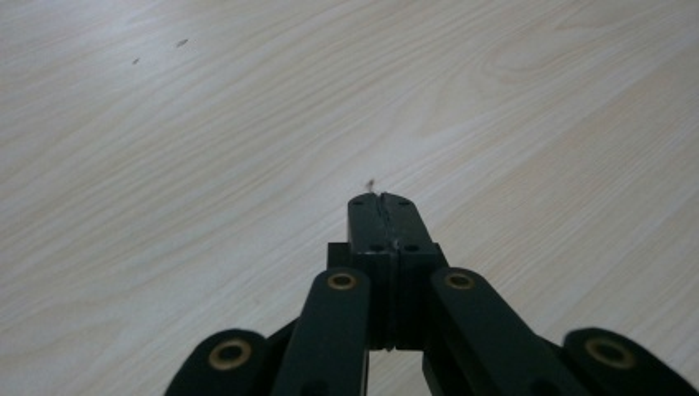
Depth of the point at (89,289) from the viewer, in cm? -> 18.5cm.
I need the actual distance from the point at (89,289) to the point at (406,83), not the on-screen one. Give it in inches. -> 9.2in.
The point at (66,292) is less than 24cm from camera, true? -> Yes.
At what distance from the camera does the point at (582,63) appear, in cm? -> 28.6cm.
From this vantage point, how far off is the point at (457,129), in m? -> 0.247m.
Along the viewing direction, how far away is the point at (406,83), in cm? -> 26.0cm.
